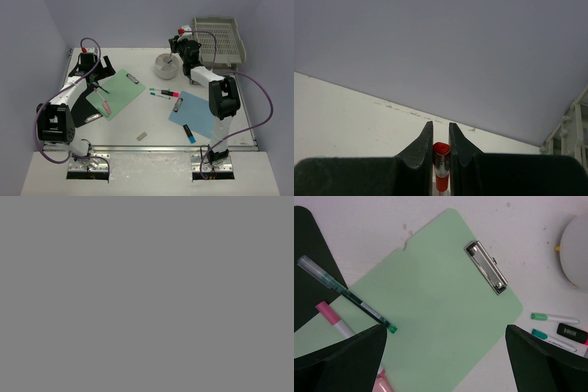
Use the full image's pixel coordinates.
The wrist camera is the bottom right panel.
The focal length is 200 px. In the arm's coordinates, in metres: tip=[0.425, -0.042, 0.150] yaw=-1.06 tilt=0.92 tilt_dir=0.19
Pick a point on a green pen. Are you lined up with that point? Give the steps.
Green pen: at (346, 295)
Spot straight below the gripper: (410, 315)
Error right in the image ≈ -0.081 m
Error up in the image ≈ 0.029 m
Image right, in the arm's axes = (cos(yaw), sin(yaw)) = (cos(-1.06), sin(-1.06)) = (0.489, -0.872)
Image up, in the arm's axes = (-sin(yaw), cos(yaw)) = (0.872, 0.489)
Move = error right × image right + error up × image up = -0.081 × (0.489, -0.872) + 0.029 × (0.872, 0.489) = (-0.014, 0.085) m
Target = tip + move = (0.425, -0.042) + (-0.014, 0.085) = (0.411, 0.043) m
Length of the move = √((-0.014)² + 0.085²) = 0.086 m
Lined up (within 0.02 m)? 0.086 ≥ 0.02, so no
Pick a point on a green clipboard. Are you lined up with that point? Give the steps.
Green clipboard: at (436, 283)
Spot straight below the gripper: (410, 315)
Error right in the image ≈ 0.040 m
Error up in the image ≈ 0.046 m
Image right, in the arm's axes = (cos(yaw), sin(yaw)) = (cos(-1.06), sin(-1.06)) = (0.489, -0.872)
Image up, in the arm's axes = (-sin(yaw), cos(yaw)) = (0.872, 0.489)
Move = error right × image right + error up × image up = 0.040 × (0.489, -0.872) + 0.046 × (0.872, 0.489) = (0.060, -0.012) m
Target = tip + move = (0.425, -0.042) + (0.060, -0.012) = (0.485, -0.054) m
Length of the move = √(0.060² + (-0.012)²) = 0.061 m
Lined up (within 0.02 m)? 0.061 ≥ 0.02, so no
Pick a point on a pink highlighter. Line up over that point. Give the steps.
Pink highlighter: at (385, 391)
Spot straight below the gripper: (410, 315)
Error right in the image ≈ -0.037 m
Error up in the image ≈ -0.102 m
Image right, in the arm's axes = (cos(yaw), sin(yaw)) = (cos(-1.06), sin(-1.06)) = (0.489, -0.872)
Image up, in the arm's axes = (-sin(yaw), cos(yaw)) = (0.872, 0.489)
Move = error right × image right + error up × image up = -0.037 × (0.489, -0.872) + (-0.102) × (0.872, 0.489) = (-0.107, -0.018) m
Target = tip + move = (0.425, -0.042) + (-0.107, -0.018) = (0.318, -0.060) m
Length of the move = √((-0.107)² + (-0.018)²) = 0.109 m
Lined up before moving (within 0.02 m)? 0.109 ≥ 0.02, so no
